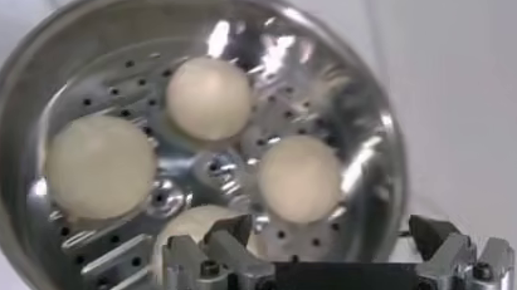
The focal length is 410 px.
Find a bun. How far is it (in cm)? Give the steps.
Position in the image: (208, 96)
Opposite edges: (166, 91), (250, 107)
Apparent size = √((250 − 166)² + (107 − 91)²) = 86 px
Physical size ≈ 7.3 cm
Depth = focal length × physical size ÷ apparent size = 410 × 7.3 ÷ 86 = 34.8 cm
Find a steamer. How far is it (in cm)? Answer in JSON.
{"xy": [8, 107], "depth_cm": 26.8}
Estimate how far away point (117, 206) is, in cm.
29.7
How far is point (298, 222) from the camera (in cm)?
35.2
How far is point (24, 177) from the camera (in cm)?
29.0
